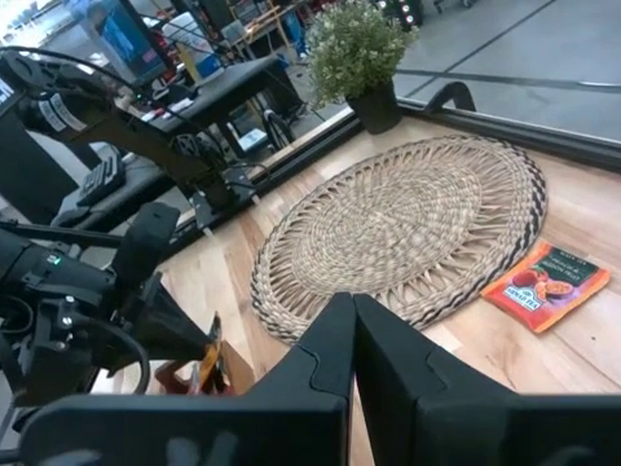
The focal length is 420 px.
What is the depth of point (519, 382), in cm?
29.7
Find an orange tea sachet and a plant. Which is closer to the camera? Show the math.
Orange tea sachet: at (553, 280), depth: about 34.4 cm
Plant: at (357, 40), depth: about 63.7 cm
Depths: 34.4 < 63.7
Closer to the camera: orange tea sachet
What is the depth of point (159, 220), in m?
0.300
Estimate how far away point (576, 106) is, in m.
2.301
